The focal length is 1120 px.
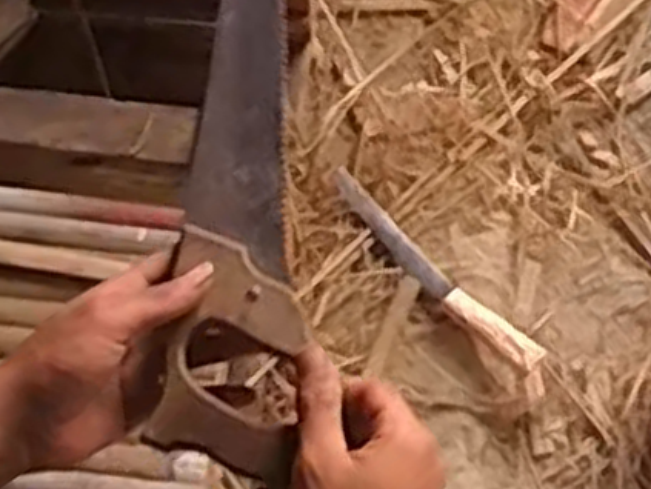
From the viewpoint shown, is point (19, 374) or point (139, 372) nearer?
point (19, 374)

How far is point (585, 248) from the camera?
5.332 ft

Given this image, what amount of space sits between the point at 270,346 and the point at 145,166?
617 millimetres

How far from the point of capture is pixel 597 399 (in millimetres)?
1547

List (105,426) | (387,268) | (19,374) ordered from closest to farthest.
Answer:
1. (19,374)
2. (105,426)
3. (387,268)

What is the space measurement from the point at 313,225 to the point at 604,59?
52.0 cm

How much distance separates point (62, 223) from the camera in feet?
3.671

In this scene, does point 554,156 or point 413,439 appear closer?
point 413,439

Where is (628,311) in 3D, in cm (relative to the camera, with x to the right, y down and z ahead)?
(42.9, 9.4, 159.8)

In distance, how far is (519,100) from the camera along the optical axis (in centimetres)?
164.7

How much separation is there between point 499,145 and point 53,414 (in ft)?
3.881

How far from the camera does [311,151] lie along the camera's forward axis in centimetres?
159.1

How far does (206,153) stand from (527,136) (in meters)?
1.093

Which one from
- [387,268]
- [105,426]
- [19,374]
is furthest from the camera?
[387,268]

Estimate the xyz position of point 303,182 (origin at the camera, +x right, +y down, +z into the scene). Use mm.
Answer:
(-31, -89, 1580)

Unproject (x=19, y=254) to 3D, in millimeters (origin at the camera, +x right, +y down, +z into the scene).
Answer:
(-307, 10, 1121)

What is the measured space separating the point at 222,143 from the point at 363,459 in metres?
0.191

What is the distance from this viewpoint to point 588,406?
1.545m

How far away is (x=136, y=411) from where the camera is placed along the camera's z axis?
0.590 m

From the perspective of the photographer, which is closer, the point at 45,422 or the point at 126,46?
the point at 45,422

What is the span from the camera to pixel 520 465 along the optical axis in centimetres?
154.6

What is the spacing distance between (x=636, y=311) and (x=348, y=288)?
0.411m

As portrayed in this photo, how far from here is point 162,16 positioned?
1545 mm
